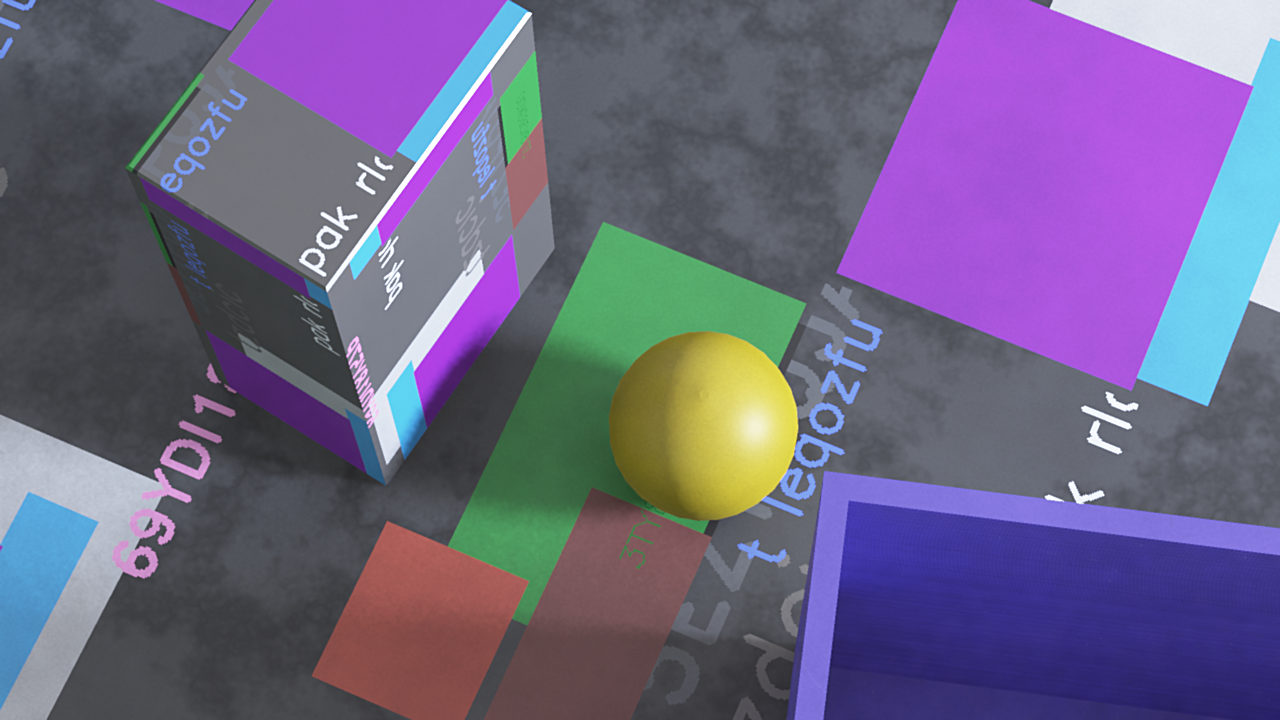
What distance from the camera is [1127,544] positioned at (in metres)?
0.708

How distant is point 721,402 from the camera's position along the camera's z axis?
0.835 m

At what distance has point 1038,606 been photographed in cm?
77.0

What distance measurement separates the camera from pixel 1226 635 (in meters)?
0.772

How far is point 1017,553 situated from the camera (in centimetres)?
72.8

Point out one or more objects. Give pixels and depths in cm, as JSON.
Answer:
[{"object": "box", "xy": [354, 208], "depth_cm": 73.9}]

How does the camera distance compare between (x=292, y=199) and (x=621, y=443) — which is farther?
(x=621, y=443)

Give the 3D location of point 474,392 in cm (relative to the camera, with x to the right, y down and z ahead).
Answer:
(-5.2, 1.0, 89.6)

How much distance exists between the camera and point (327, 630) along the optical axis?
871 mm

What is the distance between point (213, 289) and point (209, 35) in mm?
166

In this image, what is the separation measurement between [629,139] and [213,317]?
0.165m

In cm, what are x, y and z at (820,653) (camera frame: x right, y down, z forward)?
(4.4, 7.1, 69.2)

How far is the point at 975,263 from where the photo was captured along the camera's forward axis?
910 millimetres

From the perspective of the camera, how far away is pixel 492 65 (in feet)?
2.470

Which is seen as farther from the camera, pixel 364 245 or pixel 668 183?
pixel 668 183

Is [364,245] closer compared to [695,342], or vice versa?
[364,245]

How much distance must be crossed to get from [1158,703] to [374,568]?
0.239 metres

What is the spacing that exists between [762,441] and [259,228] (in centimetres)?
17.8
